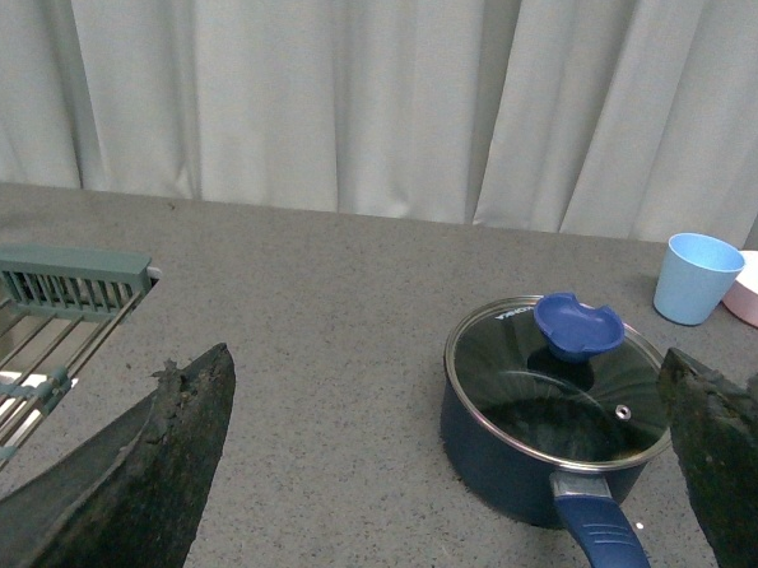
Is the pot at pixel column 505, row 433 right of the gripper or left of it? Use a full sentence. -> To grasp the pot, the jaws have to slide right.
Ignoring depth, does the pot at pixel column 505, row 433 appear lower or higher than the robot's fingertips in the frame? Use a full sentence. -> The pot at pixel column 505, row 433 is lower in the frame.
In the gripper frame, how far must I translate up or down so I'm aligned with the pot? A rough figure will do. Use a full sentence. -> In the wrist camera image, the vertical offset of the pot from the gripper's pointing line is 18 cm down.
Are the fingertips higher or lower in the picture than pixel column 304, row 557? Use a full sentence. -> In the picture, the fingertips appear higher than pixel column 304, row 557.
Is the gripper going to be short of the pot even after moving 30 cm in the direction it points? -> No.
